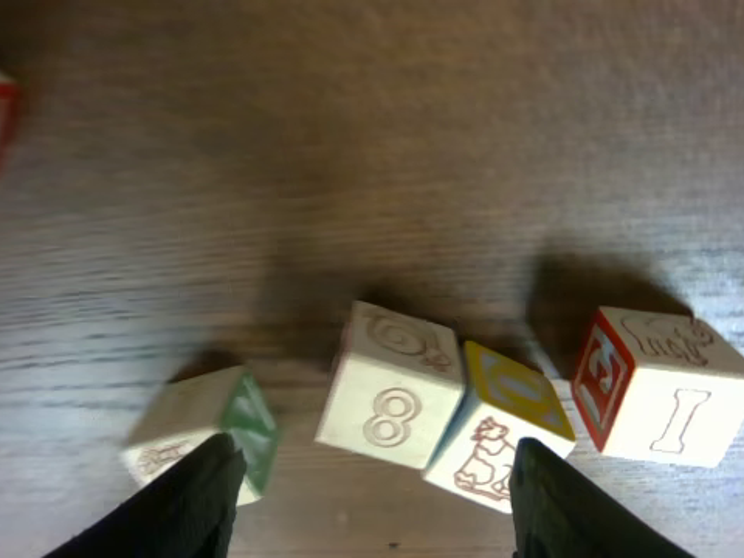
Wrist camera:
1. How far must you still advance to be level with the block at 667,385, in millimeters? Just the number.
27
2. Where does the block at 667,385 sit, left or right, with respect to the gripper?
right
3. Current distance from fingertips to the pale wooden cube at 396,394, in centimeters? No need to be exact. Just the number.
3
